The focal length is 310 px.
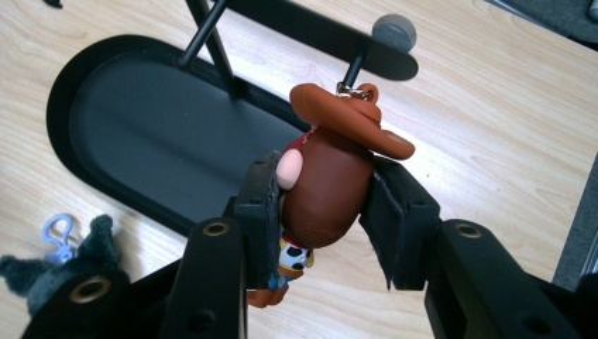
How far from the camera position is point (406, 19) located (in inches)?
12.68

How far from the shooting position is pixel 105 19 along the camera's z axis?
0.329 m

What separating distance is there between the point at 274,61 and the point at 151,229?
0.214 m

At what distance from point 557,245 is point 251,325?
320mm

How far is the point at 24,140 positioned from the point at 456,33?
472 millimetres

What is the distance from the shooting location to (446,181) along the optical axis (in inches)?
12.49

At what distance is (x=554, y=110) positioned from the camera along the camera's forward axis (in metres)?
0.332

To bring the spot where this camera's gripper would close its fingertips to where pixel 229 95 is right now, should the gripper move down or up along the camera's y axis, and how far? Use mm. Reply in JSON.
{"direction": "up", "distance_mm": 83}

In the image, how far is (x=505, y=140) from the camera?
12.80 inches

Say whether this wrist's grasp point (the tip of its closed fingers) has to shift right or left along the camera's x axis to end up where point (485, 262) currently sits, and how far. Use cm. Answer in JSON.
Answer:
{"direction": "right", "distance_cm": 2.8}

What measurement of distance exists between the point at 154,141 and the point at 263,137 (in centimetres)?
11.0

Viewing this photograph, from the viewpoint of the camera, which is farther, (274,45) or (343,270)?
(274,45)

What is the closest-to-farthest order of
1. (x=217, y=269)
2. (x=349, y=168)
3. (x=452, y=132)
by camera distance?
(x=217, y=269)
(x=349, y=168)
(x=452, y=132)

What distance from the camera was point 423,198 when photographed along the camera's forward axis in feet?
0.251

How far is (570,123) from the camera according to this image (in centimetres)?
33.0

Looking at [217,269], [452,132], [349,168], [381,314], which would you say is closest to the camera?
[217,269]

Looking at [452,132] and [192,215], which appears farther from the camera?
[452,132]

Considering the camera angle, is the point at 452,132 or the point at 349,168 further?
the point at 452,132

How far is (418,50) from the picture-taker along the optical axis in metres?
0.336

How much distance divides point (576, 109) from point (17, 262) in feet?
1.869

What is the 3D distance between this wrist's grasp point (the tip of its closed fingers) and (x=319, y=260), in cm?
20.8

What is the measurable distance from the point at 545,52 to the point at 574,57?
0.033m

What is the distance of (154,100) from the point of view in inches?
12.42

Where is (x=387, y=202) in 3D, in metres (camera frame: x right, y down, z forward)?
(0.024, 0.009, 0.084)

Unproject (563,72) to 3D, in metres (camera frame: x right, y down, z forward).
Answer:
(0.294, -0.107, 0.338)

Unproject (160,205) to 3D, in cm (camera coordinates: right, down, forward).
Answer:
(-13.7, 3.6, 30.4)

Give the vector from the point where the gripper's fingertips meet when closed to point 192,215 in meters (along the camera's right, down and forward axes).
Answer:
(-0.114, 0.039, 0.191)
